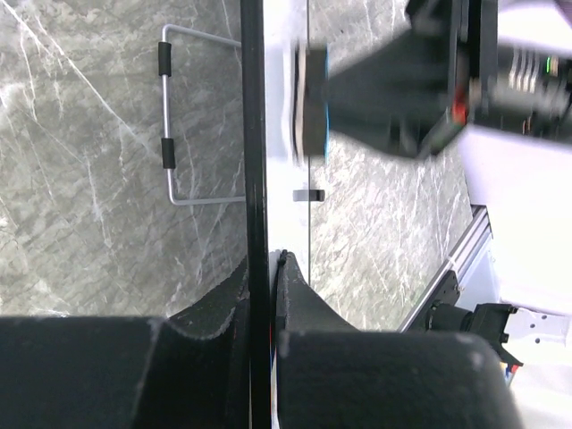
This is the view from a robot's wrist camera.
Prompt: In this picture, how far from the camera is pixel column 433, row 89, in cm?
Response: 20.2 centimetres

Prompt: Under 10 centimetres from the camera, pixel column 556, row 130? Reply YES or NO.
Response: NO

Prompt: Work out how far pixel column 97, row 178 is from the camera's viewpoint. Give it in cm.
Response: 27.4 centimetres

